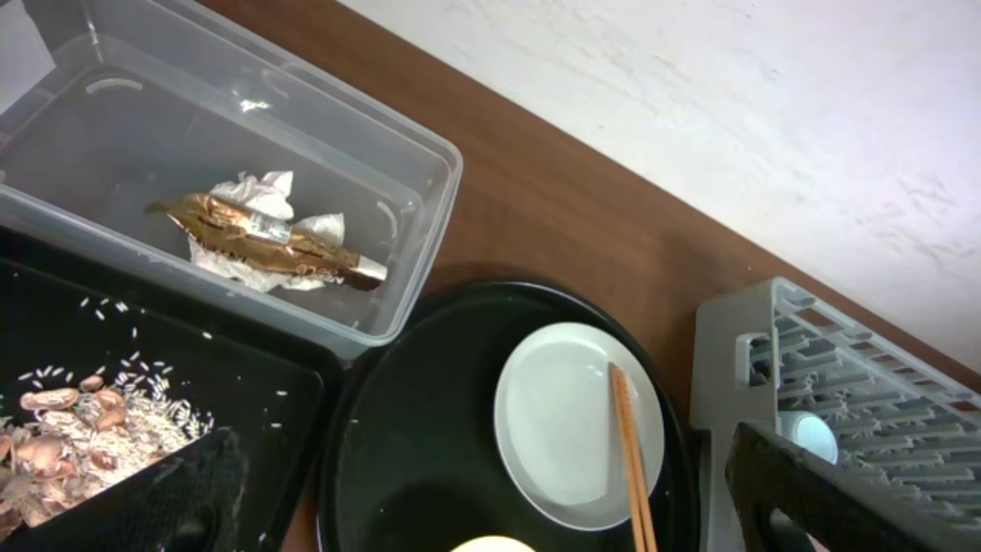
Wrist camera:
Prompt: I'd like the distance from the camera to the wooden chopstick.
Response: 0.499 meters

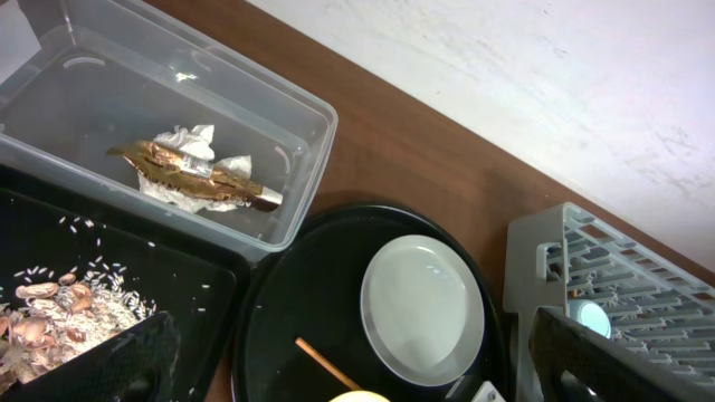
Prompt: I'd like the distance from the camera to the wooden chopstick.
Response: 0.408 meters

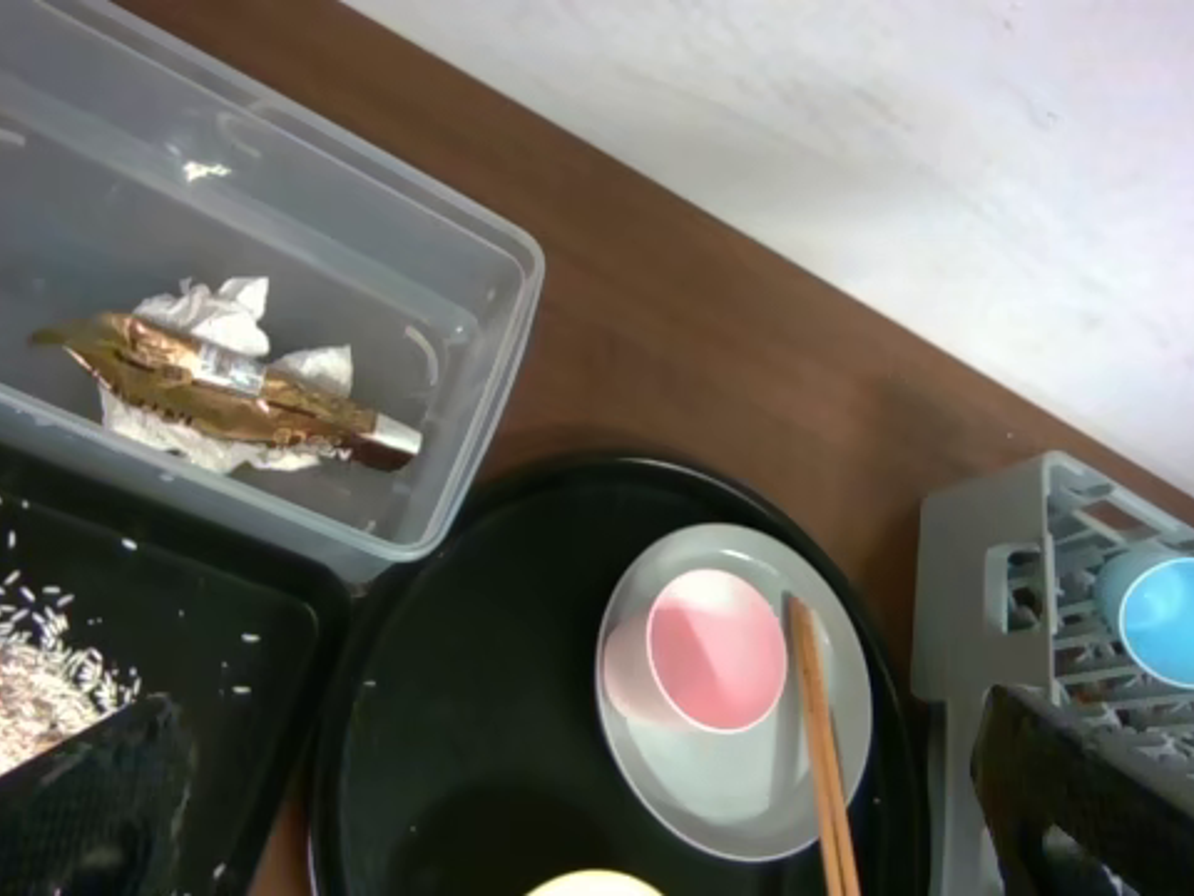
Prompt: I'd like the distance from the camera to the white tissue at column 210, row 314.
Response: 0.381 meters

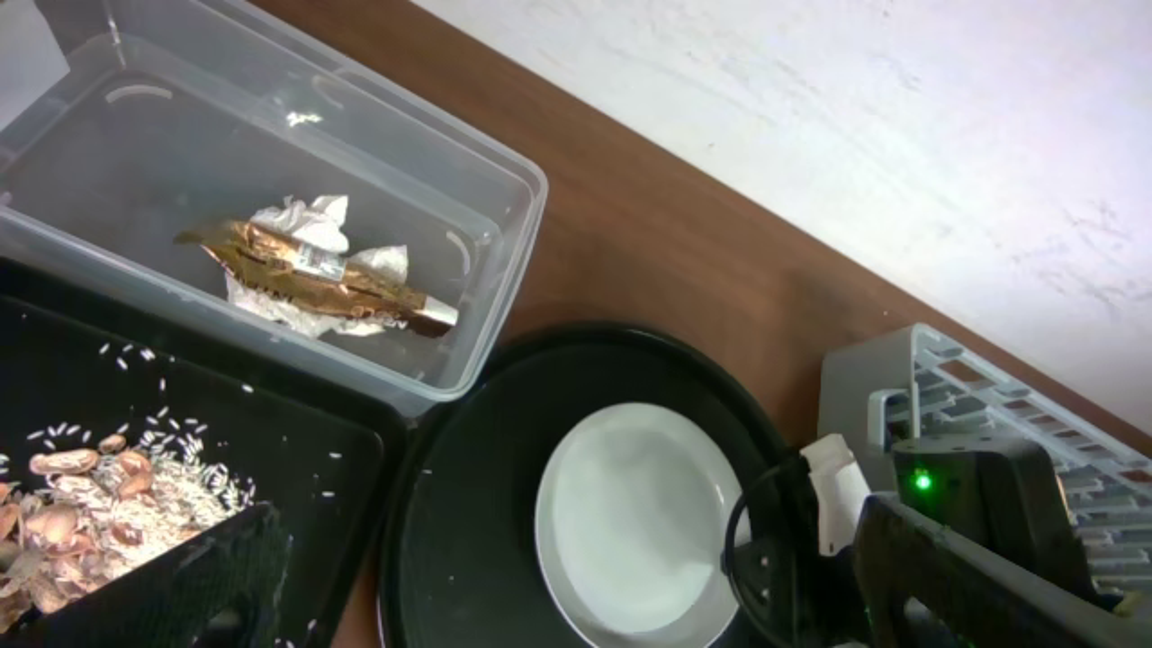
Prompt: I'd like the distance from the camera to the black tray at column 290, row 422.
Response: 0.378 meters

